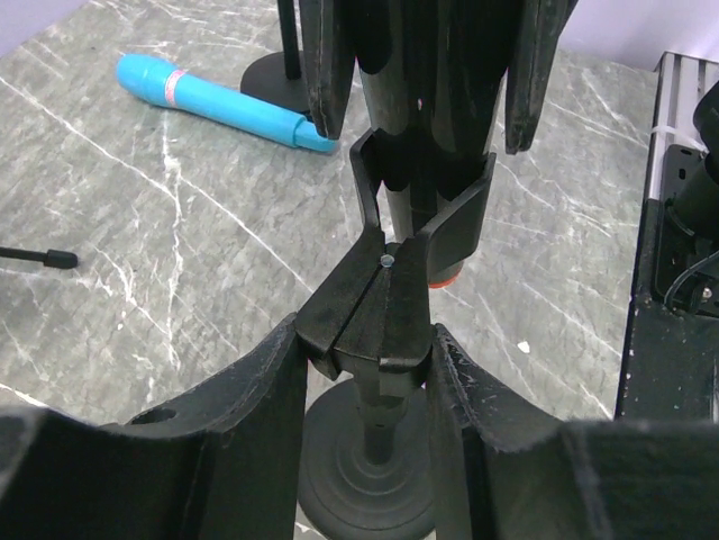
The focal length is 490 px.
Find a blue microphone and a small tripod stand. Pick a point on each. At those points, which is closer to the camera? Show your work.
Blue microphone: at (149, 75), depth ~ 47.6 cm
Small tripod stand: at (57, 259), depth ~ 37.7 cm
Compare the depths: 37.7 < 47.6
Closer: small tripod stand
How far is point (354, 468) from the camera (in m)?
0.31
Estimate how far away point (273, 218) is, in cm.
42.9
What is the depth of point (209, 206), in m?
0.43
